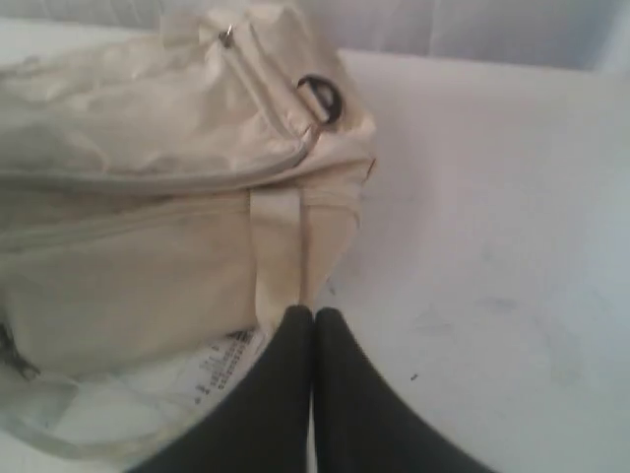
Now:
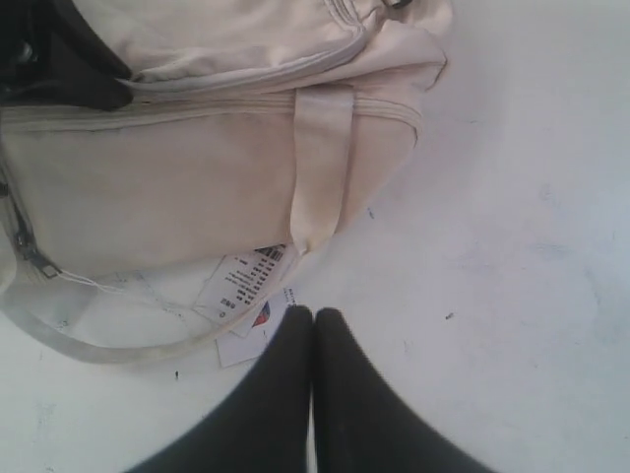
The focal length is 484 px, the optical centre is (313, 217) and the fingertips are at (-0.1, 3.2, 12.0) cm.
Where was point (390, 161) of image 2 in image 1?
[339, 242]
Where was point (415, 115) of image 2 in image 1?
[355, 202]
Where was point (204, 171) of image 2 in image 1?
[171, 265]
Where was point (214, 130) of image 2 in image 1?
[178, 230]
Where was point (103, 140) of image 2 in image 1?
[78, 249]
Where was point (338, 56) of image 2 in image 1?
[284, 163]
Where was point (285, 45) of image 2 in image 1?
[237, 156]
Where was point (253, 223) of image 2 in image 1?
[221, 309]
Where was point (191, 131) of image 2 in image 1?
[157, 230]
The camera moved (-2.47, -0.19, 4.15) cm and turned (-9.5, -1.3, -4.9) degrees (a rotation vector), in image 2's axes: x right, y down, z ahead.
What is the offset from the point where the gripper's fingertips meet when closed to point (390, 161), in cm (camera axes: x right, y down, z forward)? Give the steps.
In image 1: (339, 242)
Lens distortion: small
With the camera's turn undone = (339, 242) rotated by (9.5, 1.3, 4.9) degrees = (351, 164)
Shift in x = 351 - 390 = -39 px
Pixels from centre = 351 - 313 = 38 px
Depth = (focal length * move right - pixels from centre * move ahead) / shift = (484 * (-2.47) - 38 * 4.15) / (-39) = (-1195.48 - 157.7) / (-39) = -1353.18 / (-39) = 34.7 cm
Right of the camera = (x - centre x) * depth / focal length = (390 - 313) * 34.7 / 484 = 5.5 cm
Down from the camera = (y - centre y) * depth / focal length = (161 - 217) * 34.7 / 484 = -4.0 cm
Offset = (right, down, depth) - fingertips = (5.5, -4.0, 34.7) - (-0.1, 3.2, 12.0) = (5.6, -7.2, 22.7) cm
Between the fingers? no
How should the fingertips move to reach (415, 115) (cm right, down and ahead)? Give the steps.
In image 1: (355, 202)
Lens distortion: small
With the camera's turn undone = (355, 202) rotated by (9.5, 1.3, 4.9) degrees = (372, 125)
Shift in x = 372 - 415 = -43 px
Pixels from centre = 372 - 313 = 59 px
Depth = (focal length * move right - pixels from centre * move ahead) / shift = (484 * (-2.47) - 59 * 4.15) / (-43) = (-1195.48 - 244.85) / (-43) = -1440.33 / (-43) = 33.5 cm
Right of the camera = (x - centre x) * depth / focal length = (415 - 313) * 33.5 / 484 = 7.1 cm
Down from the camera = (y - centre y) * depth / focal length = (115 - 217) * 33.5 / 484 = -7.1 cm
Offset = (right, down, depth) - fingertips = (7.1, -7.1, 33.5) - (-0.1, 3.2, 12.0) = (7.2, -10.3, 21.5) cm
Between the fingers? no
